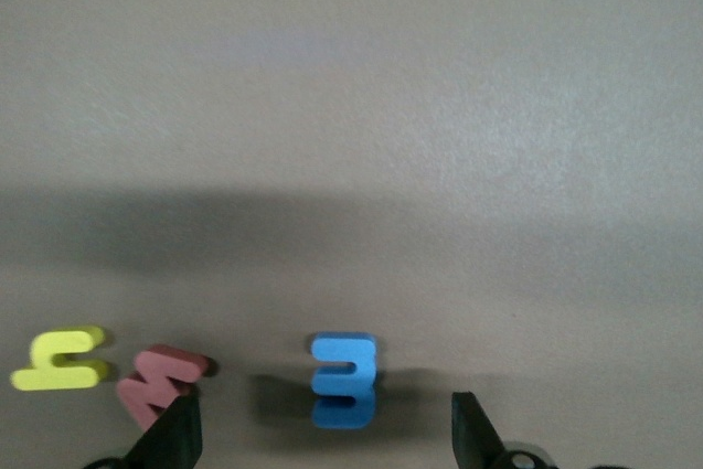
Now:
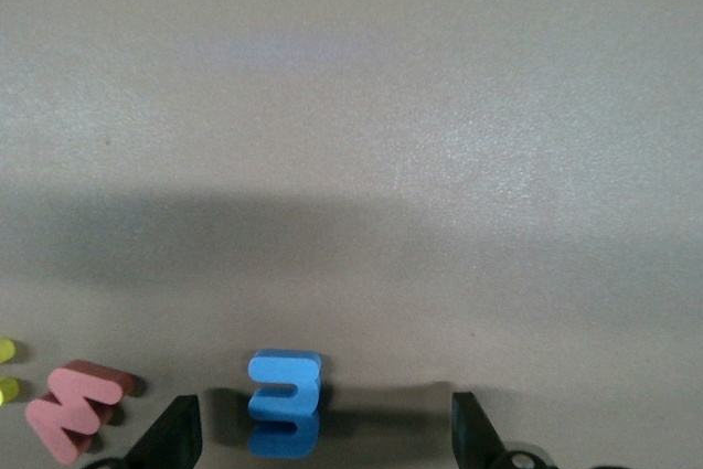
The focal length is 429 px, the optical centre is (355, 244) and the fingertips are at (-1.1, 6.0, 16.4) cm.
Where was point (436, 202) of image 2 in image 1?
[479, 195]
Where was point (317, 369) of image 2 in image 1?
[374, 348]
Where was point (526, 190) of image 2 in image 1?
[563, 181]
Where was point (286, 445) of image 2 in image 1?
[346, 417]
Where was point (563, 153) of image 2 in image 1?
[596, 147]
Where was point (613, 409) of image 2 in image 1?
[644, 382]
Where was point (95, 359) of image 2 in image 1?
[173, 343]
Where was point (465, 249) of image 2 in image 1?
[505, 238]
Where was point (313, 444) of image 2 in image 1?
[371, 415]
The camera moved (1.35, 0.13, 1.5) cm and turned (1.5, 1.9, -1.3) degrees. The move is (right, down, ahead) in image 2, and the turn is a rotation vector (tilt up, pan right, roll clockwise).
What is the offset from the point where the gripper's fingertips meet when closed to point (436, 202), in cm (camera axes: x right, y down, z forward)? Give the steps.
Match in image 1: (479, 195)
Lens distortion: small
Without the rotation = (479, 195) rotated by (-1.5, -1.9, 1.3) degrees = (464, 209)
Disparity in x = 464 - 436 = 28 px
Pixels from centre = 464 - 355 = 109 px
Depth = (focal length * move right - pixels from centre * move ahead) / disparity = (429 * 1.35 - 109 * 1.5) / 28 = (579.15 - 163.5) / 28 = 415.65 / 28 = 14.8 cm
Right of the camera = (x - centre x) * depth / focal length = (436 - 355) * 14.8 / 429 = 2.8 cm
Down from the camera = (y - centre y) * depth / focal length = (202 - 244) * 14.8 / 429 = -1.4 cm
Offset = (right, down, depth) - fingertips = (2.8, -1.4, 14.8) - (-1.1, 6.0, 16.4) = (3.9, -7.4, -1.6) cm
Between the fingers? no
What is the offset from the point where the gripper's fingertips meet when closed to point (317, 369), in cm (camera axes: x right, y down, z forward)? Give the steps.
Match in image 1: (374, 348)
Lens distortion: small
Without the rotation = (374, 348) rotated by (-1.5, -1.9, 1.3) degrees = (357, 360)
Disparity in x = 357 - 317 = 40 px
Pixels from centre = 357 - 355 = 2 px
Depth = (focal length * move right - pixels from centre * move ahead) / disparity = (429 * 1.35 - 2 * 1.5) / 40 = (579.15 - 3) / 40 = 576.15 / 40 = 14.4 cm
Right of the camera = (x - centre x) * depth / focal length = (317 - 355) * 14.4 / 429 = -1.3 cm
Down from the camera = (y - centre y) * depth / focal length = (369 - 244) * 14.4 / 429 = 4.2 cm
Offset = (right, down, depth) - fingertips = (-1.3, 4.2, 14.4) - (-1.1, 6.0, 16.4) = (-0.2, -1.8, -2.0) cm
Between the fingers? no
